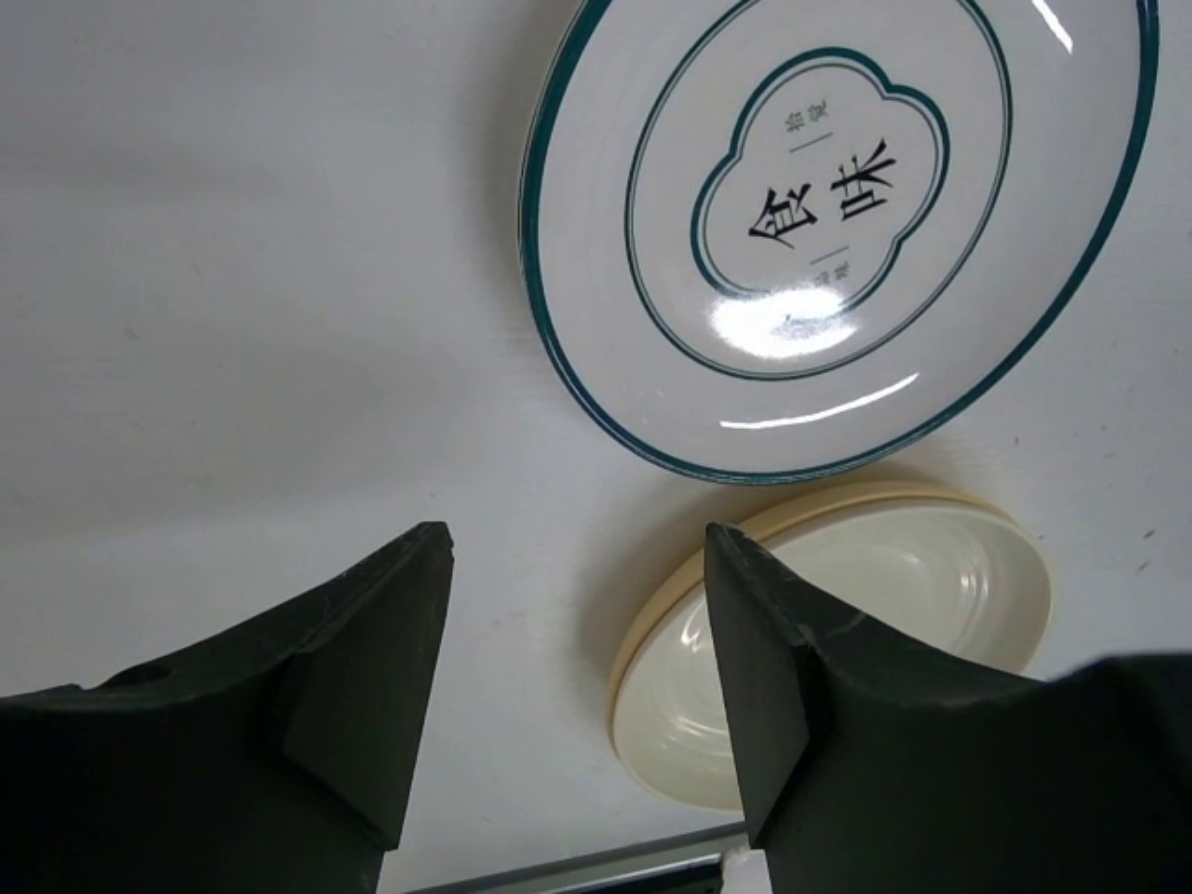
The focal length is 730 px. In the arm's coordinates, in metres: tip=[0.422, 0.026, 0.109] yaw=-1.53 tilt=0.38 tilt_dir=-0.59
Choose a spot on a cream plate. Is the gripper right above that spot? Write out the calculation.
Cream plate: at (876, 596)
Going straight down, the gripper lands at: (514, 354)
Gap right in the picture ≈ 0.154 m
Gap up in the picture ≈ -0.137 m
Picture right, in the arm's axes = (cos(yaw), sin(yaw)) = (cos(-1.53), sin(-1.53)) = (0.041, -0.999)
Picture up, in the arm's axes = (-sin(yaw), cos(yaw)) = (0.999, 0.041)
Move = gap right × picture right + gap up × picture up = 0.154 × (0.041, -0.999) + (-0.137) × (0.999, 0.041) = (-0.131, -0.159) m
New position = tip + move = (0.422, 0.026) + (-0.131, -0.159) = (0.291, -0.133) m
Distance to move = √((-0.131)² + (-0.159)²) = 0.206 m
Lined up (within 0.02 m)? 0.206 ≥ 0.02, so no
